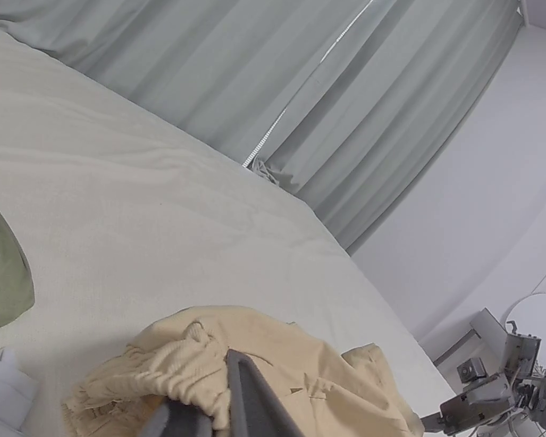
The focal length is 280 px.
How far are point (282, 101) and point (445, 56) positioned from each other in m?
1.227

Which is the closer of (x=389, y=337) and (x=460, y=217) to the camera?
(x=389, y=337)

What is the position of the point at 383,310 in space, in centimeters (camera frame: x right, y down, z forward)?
(43.8, 35.5, 104.5)

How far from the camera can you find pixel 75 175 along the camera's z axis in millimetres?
346

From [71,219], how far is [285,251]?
57.1cm

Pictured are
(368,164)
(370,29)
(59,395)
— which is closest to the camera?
(59,395)

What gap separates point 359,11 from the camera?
112.9 cm

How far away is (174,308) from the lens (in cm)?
31.1

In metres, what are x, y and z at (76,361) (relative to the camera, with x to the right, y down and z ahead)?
(-0.155, 0.122, 0.174)

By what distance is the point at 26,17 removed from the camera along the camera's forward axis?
1.806 feet

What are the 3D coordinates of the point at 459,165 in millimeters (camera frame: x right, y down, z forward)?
(1460, -395, 1974)

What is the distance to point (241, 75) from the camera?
1098mm

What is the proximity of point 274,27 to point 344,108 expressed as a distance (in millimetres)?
577

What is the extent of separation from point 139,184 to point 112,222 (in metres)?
0.155

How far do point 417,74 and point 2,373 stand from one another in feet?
6.614

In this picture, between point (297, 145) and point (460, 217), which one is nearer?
point (297, 145)

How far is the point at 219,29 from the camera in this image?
36.67 inches

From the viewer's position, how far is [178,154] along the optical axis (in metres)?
0.791

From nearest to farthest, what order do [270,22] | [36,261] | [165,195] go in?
[36,261] → [165,195] → [270,22]

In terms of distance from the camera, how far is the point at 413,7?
1182mm

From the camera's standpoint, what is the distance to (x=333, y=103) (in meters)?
1.364

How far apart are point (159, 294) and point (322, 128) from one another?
132.7cm

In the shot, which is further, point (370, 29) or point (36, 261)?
point (370, 29)
